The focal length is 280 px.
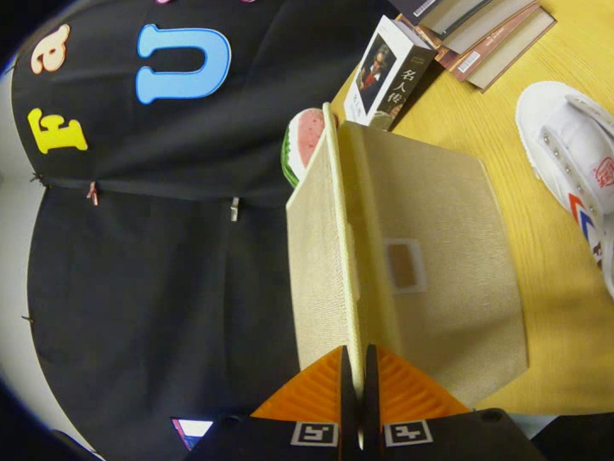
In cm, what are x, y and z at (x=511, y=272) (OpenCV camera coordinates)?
(18.9, 4.6, 20.7)

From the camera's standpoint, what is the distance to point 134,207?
1.106 m

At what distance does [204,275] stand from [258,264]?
23.6 cm

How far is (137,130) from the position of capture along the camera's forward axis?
823 millimetres

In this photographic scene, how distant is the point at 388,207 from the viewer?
0.184 metres

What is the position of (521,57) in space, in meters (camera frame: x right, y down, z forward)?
(0.230, -0.238, 0.187)

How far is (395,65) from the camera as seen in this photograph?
1.031 feet

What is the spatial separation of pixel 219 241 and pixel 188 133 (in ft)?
1.705

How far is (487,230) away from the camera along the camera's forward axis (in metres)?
0.214

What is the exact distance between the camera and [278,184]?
1.200 meters

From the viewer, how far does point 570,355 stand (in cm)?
13.8

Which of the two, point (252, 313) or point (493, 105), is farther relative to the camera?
point (252, 313)

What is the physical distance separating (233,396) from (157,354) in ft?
1.171

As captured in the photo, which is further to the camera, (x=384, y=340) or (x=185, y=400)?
(x=185, y=400)

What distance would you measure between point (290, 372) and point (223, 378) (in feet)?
0.888

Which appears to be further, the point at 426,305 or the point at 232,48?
the point at 232,48

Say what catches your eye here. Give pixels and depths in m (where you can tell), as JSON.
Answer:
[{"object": "small boxed book", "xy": [388, 75], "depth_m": 0.339}, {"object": "wooden table", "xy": [575, 351], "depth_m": 0.134}, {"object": "storage box lid", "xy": [327, 258]}]

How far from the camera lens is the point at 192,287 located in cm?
105.1
